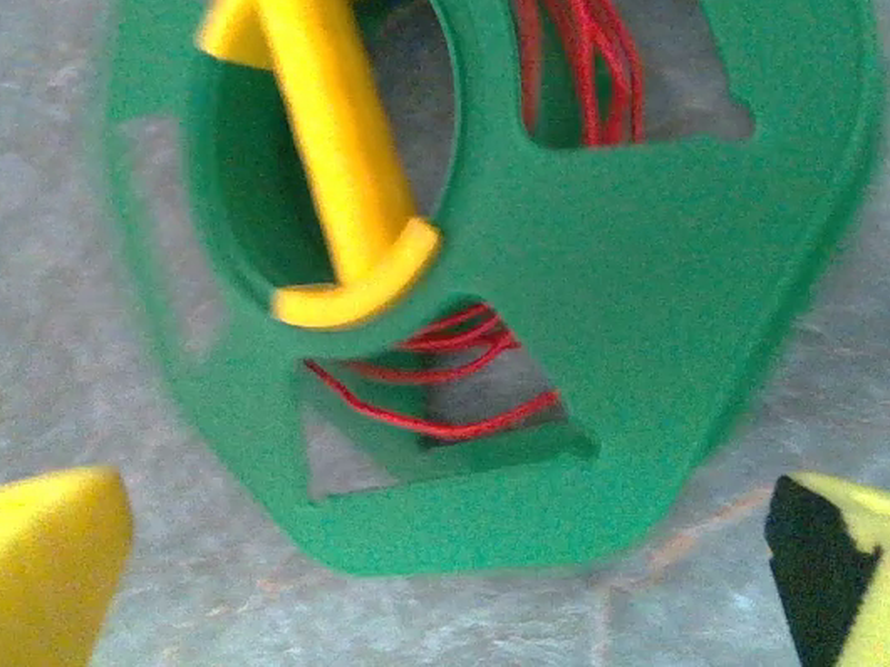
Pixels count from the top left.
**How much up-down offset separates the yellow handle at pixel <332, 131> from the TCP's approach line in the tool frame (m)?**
up: 0.027

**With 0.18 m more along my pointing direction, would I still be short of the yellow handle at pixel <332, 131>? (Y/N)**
N

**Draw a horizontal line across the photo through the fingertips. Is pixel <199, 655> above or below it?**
below

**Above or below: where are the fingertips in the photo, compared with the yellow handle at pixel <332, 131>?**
below

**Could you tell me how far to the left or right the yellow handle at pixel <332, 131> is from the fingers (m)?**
left: 0.030

